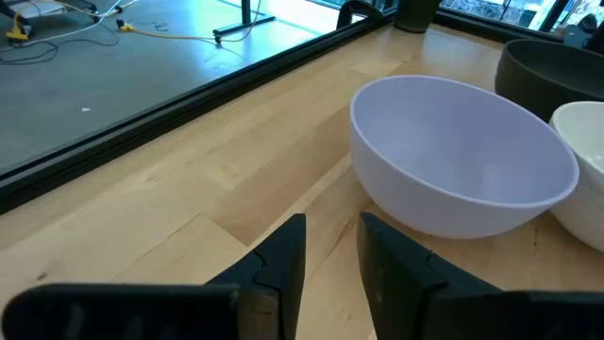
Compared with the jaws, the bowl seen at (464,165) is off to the right.
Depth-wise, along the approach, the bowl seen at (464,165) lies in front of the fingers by 16.3 centimeters.
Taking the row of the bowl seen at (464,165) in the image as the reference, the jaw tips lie below it.
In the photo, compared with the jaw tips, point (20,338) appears lower.
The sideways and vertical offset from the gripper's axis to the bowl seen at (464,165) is 13.3 centimeters to the right and 3.2 centimeters down.
